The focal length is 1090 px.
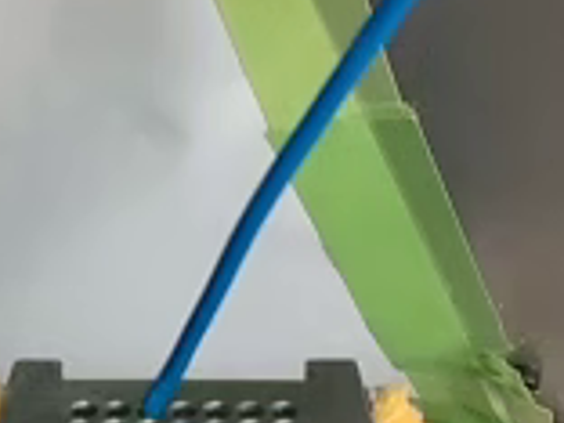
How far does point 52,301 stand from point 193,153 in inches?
4.59

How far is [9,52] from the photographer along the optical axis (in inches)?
12.96

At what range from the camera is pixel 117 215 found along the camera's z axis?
1.196 ft

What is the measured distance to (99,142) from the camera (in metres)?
0.343

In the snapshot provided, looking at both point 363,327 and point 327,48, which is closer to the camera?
point 327,48

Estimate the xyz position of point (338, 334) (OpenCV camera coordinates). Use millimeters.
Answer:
(19, 43, 378)

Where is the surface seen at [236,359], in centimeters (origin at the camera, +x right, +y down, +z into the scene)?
(-1.7, 5.6, 40.6)

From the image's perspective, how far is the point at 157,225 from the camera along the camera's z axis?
362 mm

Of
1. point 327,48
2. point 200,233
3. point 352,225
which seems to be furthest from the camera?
point 200,233

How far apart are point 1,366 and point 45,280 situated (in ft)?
0.252

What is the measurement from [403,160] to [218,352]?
5.04 inches

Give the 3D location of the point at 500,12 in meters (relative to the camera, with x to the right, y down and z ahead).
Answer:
(0.051, -0.047, 0.270)

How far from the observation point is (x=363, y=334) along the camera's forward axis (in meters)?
0.374

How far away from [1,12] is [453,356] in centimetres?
18.3

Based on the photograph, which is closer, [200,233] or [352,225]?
[352,225]

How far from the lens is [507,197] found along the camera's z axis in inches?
12.24

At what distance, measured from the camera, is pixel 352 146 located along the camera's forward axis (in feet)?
1.023

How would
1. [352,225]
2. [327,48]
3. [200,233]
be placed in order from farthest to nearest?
1. [200,233]
2. [352,225]
3. [327,48]

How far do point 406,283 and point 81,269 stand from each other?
0.400ft

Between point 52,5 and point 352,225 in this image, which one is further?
point 352,225

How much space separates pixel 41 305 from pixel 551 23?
23.2 cm

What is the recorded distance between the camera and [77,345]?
432 millimetres

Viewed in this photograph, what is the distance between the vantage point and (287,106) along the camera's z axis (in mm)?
308
